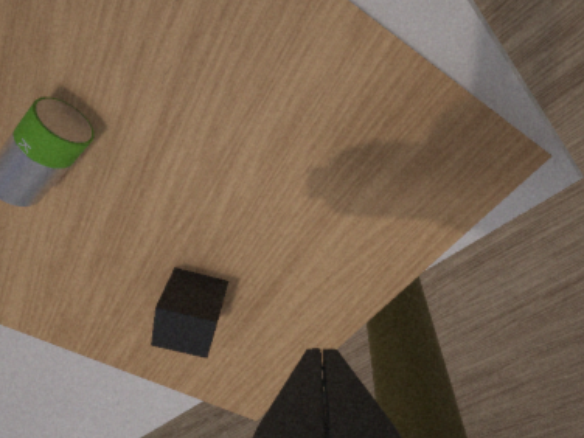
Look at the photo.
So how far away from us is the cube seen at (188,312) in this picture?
About 8.3 inches
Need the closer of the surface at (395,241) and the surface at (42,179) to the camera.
The surface at (42,179)
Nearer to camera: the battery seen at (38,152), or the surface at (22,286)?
The battery seen at (38,152)
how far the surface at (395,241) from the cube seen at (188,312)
About 4.7 inches
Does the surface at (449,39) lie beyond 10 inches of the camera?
No
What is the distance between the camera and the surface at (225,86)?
About 6.9 inches
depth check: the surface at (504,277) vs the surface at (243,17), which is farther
The surface at (504,277)
